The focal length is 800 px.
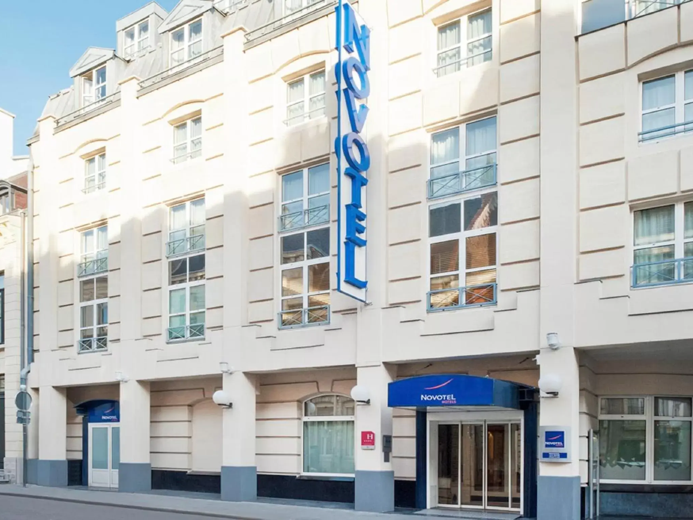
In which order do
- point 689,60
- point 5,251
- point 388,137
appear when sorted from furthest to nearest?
point 5,251 → point 388,137 → point 689,60

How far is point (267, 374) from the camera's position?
66.9 ft

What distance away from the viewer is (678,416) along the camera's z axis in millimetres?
16146

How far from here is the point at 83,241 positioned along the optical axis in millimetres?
25153

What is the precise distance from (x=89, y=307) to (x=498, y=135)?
46.8 feet

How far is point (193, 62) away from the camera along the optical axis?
2244 cm

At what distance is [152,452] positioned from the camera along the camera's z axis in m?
22.8

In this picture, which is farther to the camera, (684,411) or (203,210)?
(203,210)

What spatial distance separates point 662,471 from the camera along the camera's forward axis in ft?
52.5

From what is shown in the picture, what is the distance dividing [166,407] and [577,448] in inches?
487

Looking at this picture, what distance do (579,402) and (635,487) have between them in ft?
8.25

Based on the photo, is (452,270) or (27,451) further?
(27,451)

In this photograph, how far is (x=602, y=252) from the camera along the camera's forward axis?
48.1 ft

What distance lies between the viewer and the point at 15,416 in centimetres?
2591

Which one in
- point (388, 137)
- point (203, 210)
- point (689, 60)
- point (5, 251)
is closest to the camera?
point (689, 60)

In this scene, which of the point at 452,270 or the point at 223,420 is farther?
the point at 223,420

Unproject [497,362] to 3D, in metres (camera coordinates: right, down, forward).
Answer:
(3.15, 2.14, 16.63)

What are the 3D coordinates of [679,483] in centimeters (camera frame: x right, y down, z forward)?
(662, 444, 1590)

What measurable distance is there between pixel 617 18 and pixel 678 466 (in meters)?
8.83

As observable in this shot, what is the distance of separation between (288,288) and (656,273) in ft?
28.5

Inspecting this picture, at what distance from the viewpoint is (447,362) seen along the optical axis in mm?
17241

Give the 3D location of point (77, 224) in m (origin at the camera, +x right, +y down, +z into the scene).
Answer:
(-8.42, -1.12, 24.90)

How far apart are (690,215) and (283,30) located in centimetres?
1070
